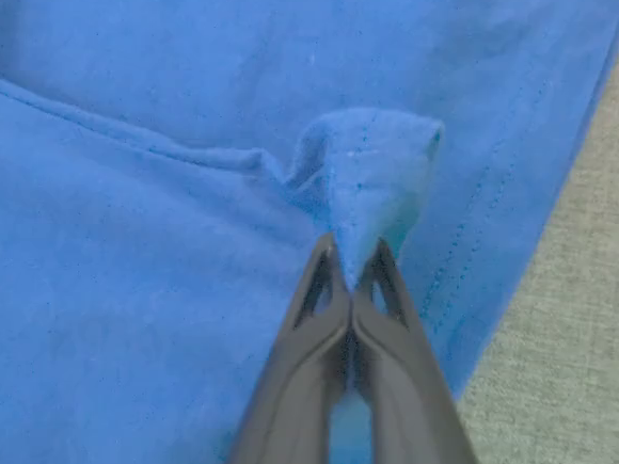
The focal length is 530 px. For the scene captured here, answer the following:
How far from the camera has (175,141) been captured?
0.141 metres

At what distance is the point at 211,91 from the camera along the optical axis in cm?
14.5

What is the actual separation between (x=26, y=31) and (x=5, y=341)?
0.291 feet

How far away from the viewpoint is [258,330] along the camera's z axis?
0.123 metres

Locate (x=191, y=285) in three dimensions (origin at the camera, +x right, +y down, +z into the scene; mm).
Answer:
(-28, 12, 128)

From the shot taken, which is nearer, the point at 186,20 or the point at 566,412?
the point at 566,412

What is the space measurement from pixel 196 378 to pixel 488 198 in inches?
3.21

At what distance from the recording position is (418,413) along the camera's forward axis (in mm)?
65

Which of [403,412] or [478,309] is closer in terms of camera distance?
[403,412]

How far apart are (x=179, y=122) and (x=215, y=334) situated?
0.059 metres

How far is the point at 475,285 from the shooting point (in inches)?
4.96

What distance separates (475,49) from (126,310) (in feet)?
0.369

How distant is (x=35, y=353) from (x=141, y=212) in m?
0.041

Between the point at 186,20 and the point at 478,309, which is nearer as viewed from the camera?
the point at 478,309

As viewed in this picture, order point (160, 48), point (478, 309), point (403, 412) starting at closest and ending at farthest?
1. point (403, 412)
2. point (478, 309)
3. point (160, 48)

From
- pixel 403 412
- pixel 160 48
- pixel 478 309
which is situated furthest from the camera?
pixel 160 48

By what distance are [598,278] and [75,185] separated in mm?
133

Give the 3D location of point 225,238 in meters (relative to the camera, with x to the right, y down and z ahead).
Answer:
(-0.020, 0.001, 0.127)

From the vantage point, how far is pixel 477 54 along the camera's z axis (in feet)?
0.452

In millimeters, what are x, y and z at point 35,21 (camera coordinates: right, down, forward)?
(-81, -62, 155)

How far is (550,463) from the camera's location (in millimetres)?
127

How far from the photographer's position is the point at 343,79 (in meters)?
0.139

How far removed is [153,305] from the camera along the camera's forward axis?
0.423ft
